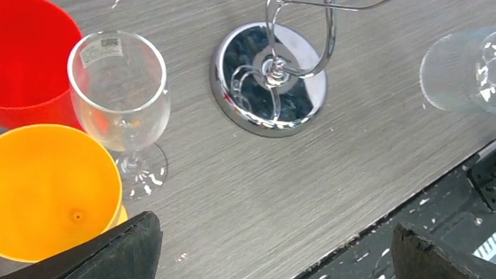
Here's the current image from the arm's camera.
If the orange cup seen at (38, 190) slid sideways at a constant speed, which way, right or left, would get it out of the photo sooner?
left

Would turning the camera left reduce the error in centring the orange cup?
yes

